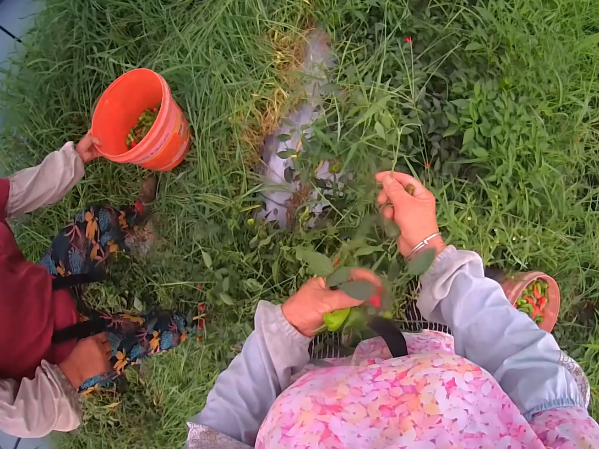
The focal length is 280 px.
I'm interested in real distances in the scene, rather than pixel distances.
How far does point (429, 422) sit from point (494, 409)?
0.193 ft

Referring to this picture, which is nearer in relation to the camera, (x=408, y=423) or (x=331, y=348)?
(x=408, y=423)

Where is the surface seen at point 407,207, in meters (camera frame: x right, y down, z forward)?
(0.137, -0.023, 0.339)

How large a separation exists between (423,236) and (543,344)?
0.199m

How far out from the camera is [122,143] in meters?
0.920

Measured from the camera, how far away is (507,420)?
134mm

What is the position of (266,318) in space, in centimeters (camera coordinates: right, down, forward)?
(-4.5, 11.7, 34.1)

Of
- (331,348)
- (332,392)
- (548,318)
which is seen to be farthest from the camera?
(548,318)

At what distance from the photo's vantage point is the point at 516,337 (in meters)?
0.214

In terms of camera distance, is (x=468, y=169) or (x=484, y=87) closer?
(x=484, y=87)

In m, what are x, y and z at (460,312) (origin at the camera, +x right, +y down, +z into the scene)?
(0.179, 0.100, 0.267)

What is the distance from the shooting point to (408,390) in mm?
203

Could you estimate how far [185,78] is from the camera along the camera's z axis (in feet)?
3.226

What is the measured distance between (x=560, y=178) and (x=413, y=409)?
0.885m

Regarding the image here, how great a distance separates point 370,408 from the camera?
0.203 meters

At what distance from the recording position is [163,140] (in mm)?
823

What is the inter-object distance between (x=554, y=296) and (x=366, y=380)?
1027 millimetres

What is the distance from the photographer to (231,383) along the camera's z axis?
12.03 inches

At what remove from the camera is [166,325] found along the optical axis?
0.909m

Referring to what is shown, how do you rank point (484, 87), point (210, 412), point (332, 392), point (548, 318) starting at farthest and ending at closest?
point (548, 318), point (484, 87), point (210, 412), point (332, 392)

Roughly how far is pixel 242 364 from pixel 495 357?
1.009 ft

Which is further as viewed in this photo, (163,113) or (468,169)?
(468,169)

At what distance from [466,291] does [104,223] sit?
103.8 cm
